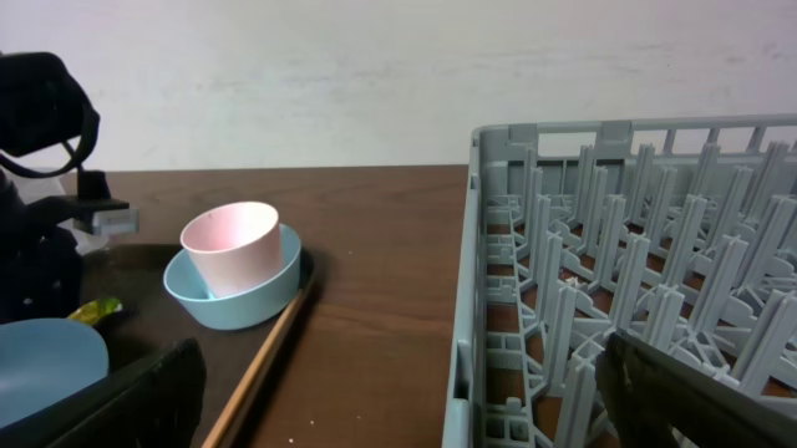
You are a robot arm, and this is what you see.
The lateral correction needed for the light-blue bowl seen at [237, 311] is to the left.
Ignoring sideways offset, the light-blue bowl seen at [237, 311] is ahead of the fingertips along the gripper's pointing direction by 19 centimetres.
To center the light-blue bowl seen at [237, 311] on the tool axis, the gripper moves 13 centimetres to the left and 13 centimetres down.
